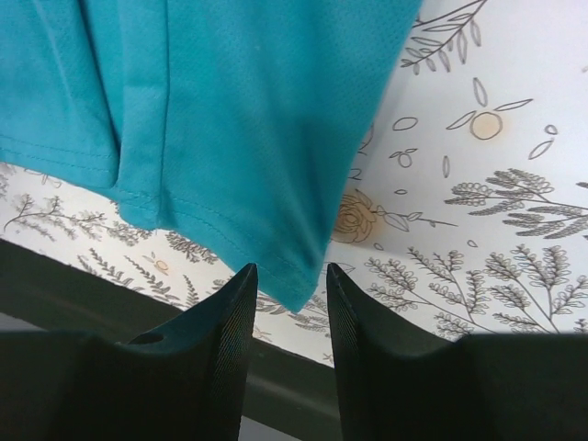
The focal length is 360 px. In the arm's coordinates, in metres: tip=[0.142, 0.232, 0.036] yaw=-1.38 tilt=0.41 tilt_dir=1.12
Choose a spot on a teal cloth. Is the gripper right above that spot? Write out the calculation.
Teal cloth: at (217, 115)
Where the gripper would land: (300, 252)
Gap right in the picture ≈ -0.036 m
Gap up in the picture ≈ 0.055 m
Picture right, in the arm's axes = (cos(yaw), sin(yaw)) = (cos(-1.38), sin(-1.38)) = (0.190, -0.982)
Picture up, in the arm's axes = (-sin(yaw), cos(yaw)) = (0.982, 0.190)
Move = gap right · picture right + gap up · picture up = -0.036 · (0.190, -0.982) + 0.055 · (0.982, 0.190) = (0.047, 0.046) m
New position = tip + move = (0.142, 0.232) + (0.047, 0.046) = (0.189, 0.278) m
Distance to move = √(0.047² + 0.046²) = 0.066 m
Lined up (within 0.02 m)? 0.066 ≥ 0.02, so no
